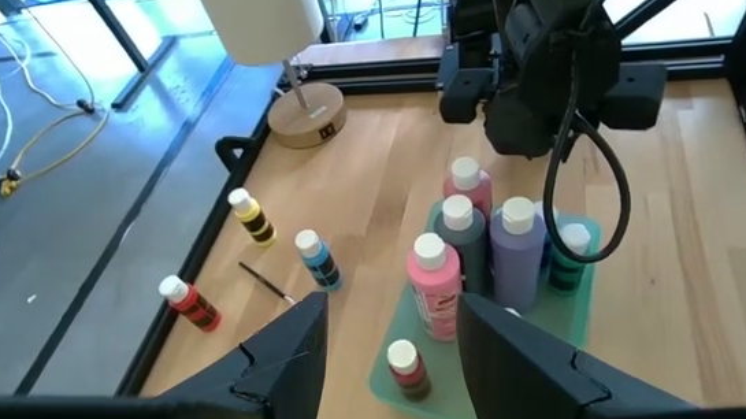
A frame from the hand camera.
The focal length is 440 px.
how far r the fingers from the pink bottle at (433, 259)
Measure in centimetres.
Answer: 28.8cm in a straight line.
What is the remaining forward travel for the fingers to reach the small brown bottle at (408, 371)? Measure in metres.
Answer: The small brown bottle at (408, 371): 0.248m.
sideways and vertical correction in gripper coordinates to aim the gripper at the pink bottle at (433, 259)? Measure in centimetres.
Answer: Move the gripper 6.2cm right and 9.8cm down.
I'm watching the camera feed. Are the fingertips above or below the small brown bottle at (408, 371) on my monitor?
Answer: In the picture, the fingertips are above the small brown bottle at (408, 371).
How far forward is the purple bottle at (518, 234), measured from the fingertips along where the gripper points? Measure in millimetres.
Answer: Looks like 280mm.
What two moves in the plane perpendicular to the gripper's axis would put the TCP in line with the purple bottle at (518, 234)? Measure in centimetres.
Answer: The gripper should go 14.0cm right and 8.1cm down.
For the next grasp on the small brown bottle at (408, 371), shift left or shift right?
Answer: I'd say right.
